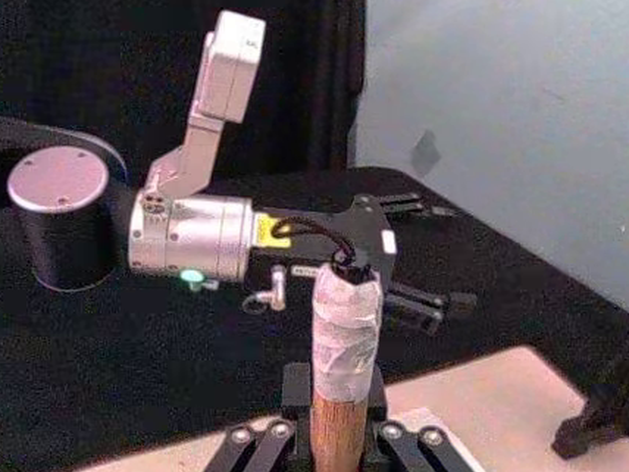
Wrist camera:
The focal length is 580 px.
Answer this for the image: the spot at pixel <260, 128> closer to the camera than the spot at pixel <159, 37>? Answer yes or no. no
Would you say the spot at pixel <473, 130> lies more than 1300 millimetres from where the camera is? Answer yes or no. no
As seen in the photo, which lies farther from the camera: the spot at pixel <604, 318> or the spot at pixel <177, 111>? the spot at pixel <177, 111>
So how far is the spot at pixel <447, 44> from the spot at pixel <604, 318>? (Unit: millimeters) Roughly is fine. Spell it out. four hundred twelve millimetres
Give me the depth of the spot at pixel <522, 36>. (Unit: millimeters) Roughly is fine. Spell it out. six hundred sixty-one millimetres
